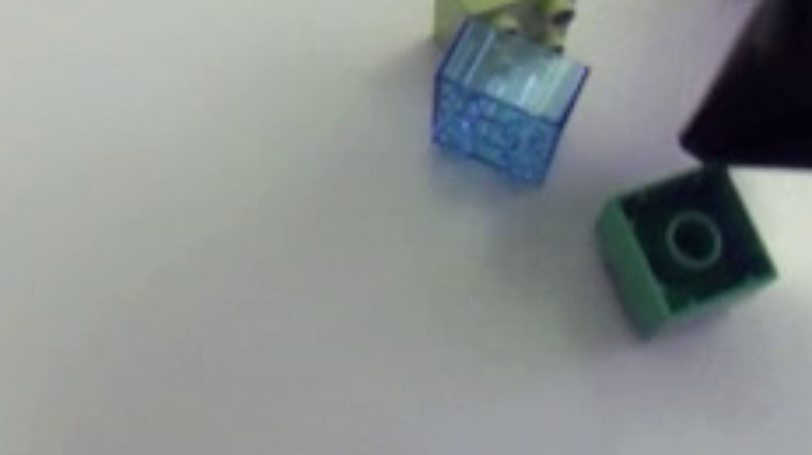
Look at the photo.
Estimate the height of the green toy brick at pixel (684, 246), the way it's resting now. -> 2.2 cm
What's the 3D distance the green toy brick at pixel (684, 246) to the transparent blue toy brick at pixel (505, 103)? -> 5.3 cm
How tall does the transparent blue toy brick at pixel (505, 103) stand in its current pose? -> 3.2 cm
